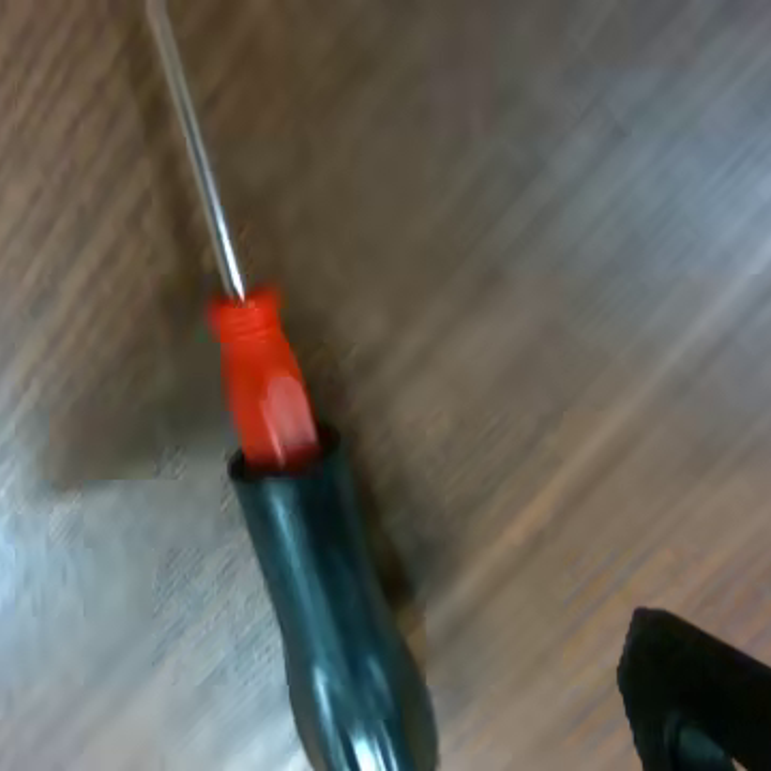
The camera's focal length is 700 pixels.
1. At which pixel can you see the screwdriver, and how far away, in cm?
300,515, 10.0 centimeters
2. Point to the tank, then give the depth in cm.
I can't tell, because I don't see any tank.
